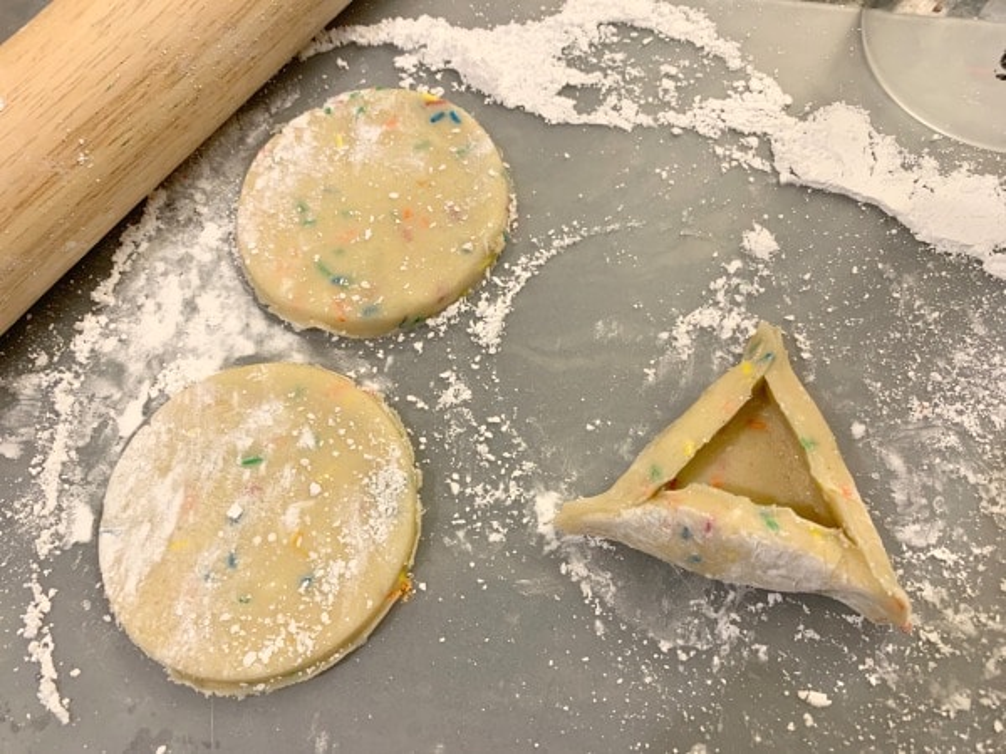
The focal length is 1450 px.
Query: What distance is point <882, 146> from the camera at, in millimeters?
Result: 360 mm, roughly.
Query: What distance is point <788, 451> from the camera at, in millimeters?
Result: 312 mm, roughly.
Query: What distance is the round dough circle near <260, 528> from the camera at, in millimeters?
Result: 315 mm, roughly.
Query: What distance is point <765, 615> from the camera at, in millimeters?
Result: 315 mm, roughly.
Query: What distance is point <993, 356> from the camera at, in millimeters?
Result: 340 mm, roughly.
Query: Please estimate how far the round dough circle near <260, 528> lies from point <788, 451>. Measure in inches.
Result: It comes to 4.6 in.
